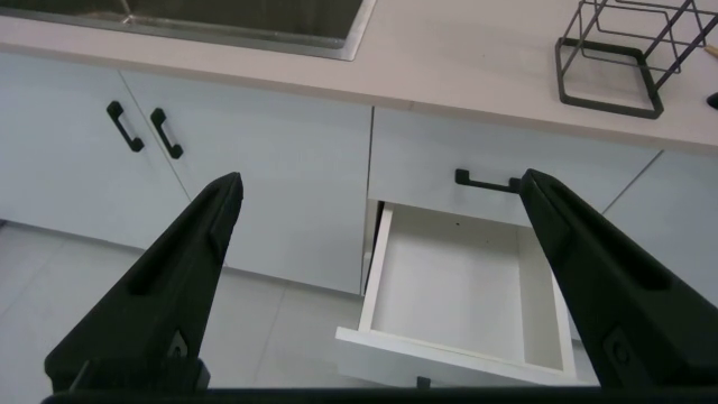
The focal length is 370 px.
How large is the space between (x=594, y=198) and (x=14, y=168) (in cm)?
115.7

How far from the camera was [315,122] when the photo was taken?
1.688 feet

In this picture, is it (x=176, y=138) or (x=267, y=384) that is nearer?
(x=176, y=138)

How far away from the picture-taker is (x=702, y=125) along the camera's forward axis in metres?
0.42

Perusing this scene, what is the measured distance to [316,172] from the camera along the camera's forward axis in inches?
23.52

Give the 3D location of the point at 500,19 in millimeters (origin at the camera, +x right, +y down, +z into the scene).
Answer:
(237, -317, 605)

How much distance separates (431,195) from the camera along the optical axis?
0.58 metres

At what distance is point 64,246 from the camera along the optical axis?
1.10 metres

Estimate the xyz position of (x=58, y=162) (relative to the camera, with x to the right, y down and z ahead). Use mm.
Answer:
(-630, -97, 752)

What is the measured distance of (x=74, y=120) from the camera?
2.063 feet

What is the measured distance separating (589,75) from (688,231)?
0.28 metres

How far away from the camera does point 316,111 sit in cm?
49.6

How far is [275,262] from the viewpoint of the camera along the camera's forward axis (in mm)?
881

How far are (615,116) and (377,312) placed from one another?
477 mm

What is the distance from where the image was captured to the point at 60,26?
1.761 ft

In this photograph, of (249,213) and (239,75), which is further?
(249,213)

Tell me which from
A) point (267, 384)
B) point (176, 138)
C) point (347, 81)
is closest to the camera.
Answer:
point (347, 81)

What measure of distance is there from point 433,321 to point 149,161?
0.61m

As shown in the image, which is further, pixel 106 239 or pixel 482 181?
pixel 106 239

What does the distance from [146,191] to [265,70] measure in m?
0.46

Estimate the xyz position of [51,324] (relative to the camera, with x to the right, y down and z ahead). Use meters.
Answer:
(-0.838, 0.315, 0.974)

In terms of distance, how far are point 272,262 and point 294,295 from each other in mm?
180

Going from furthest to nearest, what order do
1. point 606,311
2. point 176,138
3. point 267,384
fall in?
1. point 267,384
2. point 176,138
3. point 606,311
